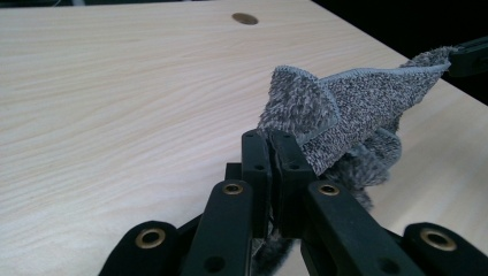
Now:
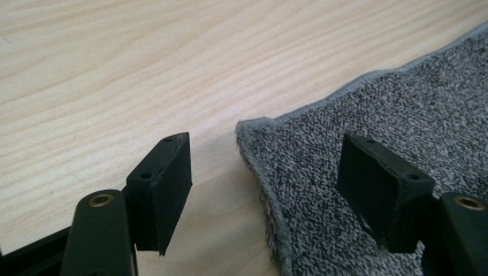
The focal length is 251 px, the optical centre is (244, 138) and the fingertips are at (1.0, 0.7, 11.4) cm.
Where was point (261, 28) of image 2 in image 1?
[181, 103]
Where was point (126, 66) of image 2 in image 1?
[90, 124]
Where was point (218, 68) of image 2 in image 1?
[151, 126]
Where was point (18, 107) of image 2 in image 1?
[11, 148]
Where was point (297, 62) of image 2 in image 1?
[202, 123]
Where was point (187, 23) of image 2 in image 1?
[133, 100]
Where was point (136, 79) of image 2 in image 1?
[96, 132]
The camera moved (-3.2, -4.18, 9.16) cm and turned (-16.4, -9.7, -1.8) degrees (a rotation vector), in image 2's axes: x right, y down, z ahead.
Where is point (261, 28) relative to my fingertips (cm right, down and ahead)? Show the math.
Match in image 1: (181, 103)
Lens distortion: small
Without the rotation = (181, 103) rotated by (16.4, 9.7, 1.8) degrees = (224, 25)
Shift in x = 224 − 261 = -37 px
Pixels from centre = 224 − 244 = -20 px
Depth = (focal length × move right − pixels from centre × move ahead) ÷ shift = (251 × (-3.2) − (-20) × 9.16) ÷ (-37) = (-803.2 − (-183.2)) ÷ (-37) = -620 ÷ (-37) = 16.8 cm
Right of the camera = (x − centre x) × depth ÷ focal length = (261 − 244) × 16.8 ÷ 251 = 1.1 cm
Down from the camera = (y − centre y) × depth ÷ focal length = (28 − 138) × 16.8 ÷ 251 = -7.4 cm
Offset = (right, down, depth) − fingertips = (1.1, -7.4, 16.8) − (1.0, 0.7, 11.4) = (0.1, -8.1, 5.4) cm
Would the fingertips close on that exact spot? no
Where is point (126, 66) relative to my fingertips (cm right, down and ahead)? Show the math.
Match in image 1: (90, 124)
Lens distortion: small
Without the rotation = (90, 124) rotated by (16.4, 9.7, 1.8) degrees = (138, 49)
Shift in y = 49 − 66 = -17 px
Pixels from centre = 49 − 138 = -89 px
Depth = (focal length × move down − pixels from centre × move ahead) ÷ shift = (251 × (-4.18) − (-89) × 9.16) ÷ (-17) = (-1049.18 − (-815.24)) ÷ (-17) = -233.94 ÷ (-17) = 13.8 cm
Right of the camera = (x − centre x) × depth ÷ focal length = (126 − 244) × 13.8 ÷ 251 = -6.5 cm
Down from the camera = (y − centre y) × depth ÷ focal length = (66 − 138) × 13.8 ÷ 251 = -4.0 cm
Offset = (right, down, depth) − fingertips = (-6.5, -4.0, 13.8) − (1.0, 0.7, 11.4) = (-7.5, -4.7, 2.4) cm
Would the fingertips close on that exact spot? no
